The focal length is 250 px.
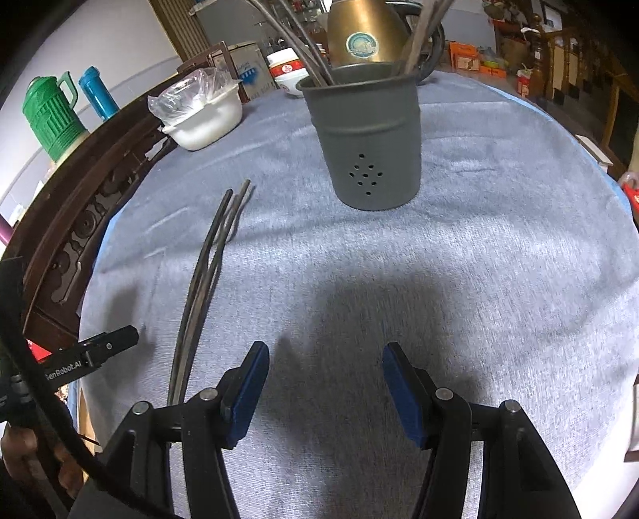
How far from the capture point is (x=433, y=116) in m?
0.245

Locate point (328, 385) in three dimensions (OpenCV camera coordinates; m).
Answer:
(0.003, 0.057, 0.126)

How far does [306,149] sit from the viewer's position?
25.8 cm

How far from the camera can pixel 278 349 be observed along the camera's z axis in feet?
0.471

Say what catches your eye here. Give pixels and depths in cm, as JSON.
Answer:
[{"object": "holder", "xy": [369, 139], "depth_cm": 12.7}]

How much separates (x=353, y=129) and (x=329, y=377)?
5.57 inches

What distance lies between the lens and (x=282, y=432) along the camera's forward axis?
117mm

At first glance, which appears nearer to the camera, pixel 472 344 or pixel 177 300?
pixel 472 344

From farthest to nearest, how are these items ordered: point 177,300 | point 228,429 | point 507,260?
point 177,300
point 507,260
point 228,429

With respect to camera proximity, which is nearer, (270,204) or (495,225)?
(495,225)

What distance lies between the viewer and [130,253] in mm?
268

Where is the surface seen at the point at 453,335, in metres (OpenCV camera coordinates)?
(0.072, 0.030, 0.120)

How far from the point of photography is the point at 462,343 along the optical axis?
11.6cm

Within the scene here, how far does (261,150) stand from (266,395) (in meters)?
0.297

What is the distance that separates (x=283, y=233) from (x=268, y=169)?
114mm

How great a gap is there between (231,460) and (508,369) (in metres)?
0.169

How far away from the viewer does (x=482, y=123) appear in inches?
8.62

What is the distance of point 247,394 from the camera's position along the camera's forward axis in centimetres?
8.3
